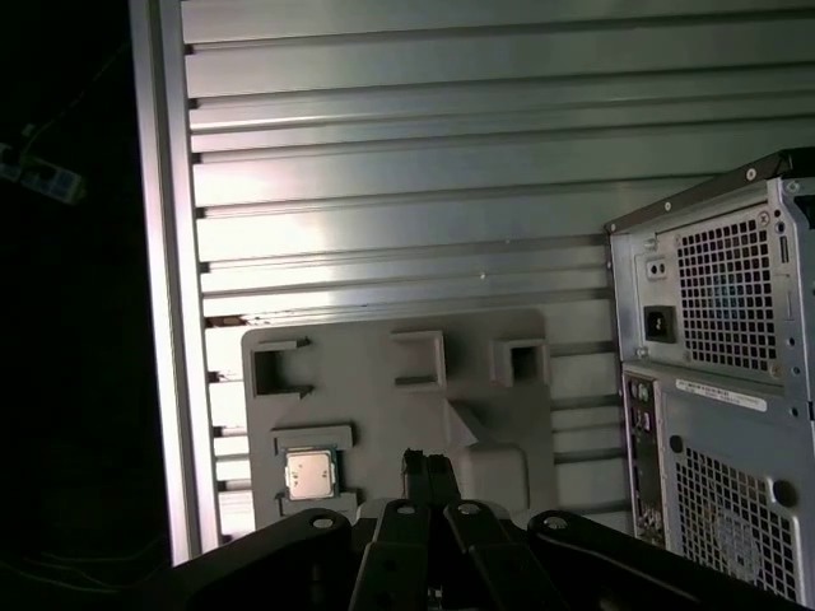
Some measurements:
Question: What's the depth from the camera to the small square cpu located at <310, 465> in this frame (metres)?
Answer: 0.347 m

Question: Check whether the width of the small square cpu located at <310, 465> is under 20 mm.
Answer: no

